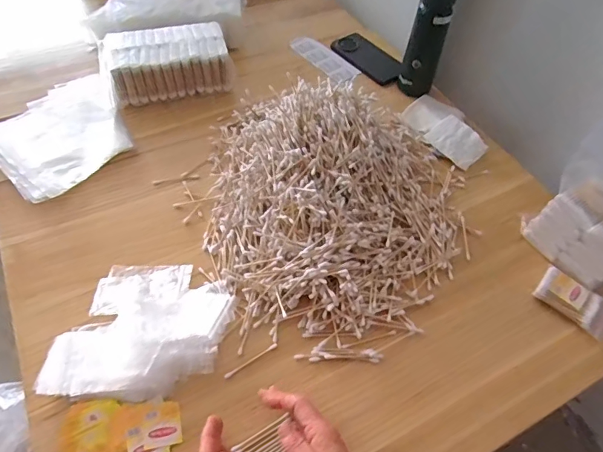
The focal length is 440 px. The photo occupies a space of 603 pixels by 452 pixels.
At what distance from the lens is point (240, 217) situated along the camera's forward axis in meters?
0.579

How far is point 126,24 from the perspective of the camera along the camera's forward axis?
0.766 m

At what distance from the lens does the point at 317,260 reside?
527 millimetres

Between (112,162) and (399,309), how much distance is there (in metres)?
0.459

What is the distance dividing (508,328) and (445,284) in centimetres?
8.6

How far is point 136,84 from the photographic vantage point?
0.708m

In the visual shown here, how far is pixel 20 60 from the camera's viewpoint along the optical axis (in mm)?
794

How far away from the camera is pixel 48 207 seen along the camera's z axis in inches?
23.51

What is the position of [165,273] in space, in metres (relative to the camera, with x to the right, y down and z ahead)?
(-0.171, 0.060, 0.556)

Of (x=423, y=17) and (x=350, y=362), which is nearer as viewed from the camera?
(x=350, y=362)

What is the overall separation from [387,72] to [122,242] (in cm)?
51.8

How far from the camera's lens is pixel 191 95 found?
75.0cm

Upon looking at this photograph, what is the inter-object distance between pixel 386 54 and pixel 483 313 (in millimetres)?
491

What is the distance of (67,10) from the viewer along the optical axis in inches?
35.26

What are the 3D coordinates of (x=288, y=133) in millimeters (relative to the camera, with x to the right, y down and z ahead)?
(-17, -124, 591)

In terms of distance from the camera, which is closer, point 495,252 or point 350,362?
point 350,362

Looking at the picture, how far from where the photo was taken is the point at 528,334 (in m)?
0.516

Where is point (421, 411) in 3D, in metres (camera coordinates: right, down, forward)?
(0.128, 0.198, 0.472)

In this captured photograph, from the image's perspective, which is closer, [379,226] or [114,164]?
[379,226]

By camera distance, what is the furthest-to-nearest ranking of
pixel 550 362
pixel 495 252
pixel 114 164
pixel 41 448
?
pixel 114 164 → pixel 495 252 → pixel 550 362 → pixel 41 448

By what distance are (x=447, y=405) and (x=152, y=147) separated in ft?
1.783

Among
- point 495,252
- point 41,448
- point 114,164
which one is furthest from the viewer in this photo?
point 114,164

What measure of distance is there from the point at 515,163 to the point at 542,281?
0.203m
